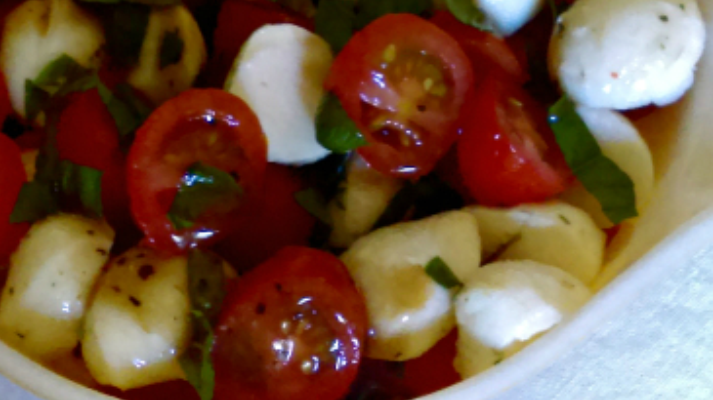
- Find the distance between the mozzarella ball at (628, 45) and the camera.
- roughly 24.1cm
- From this vantage point, how far off is the spot at pixel (682, 348)?
- roughly 25.6cm
- how far away is the caprese salad from the camera in this shot
- roughly 23.9cm
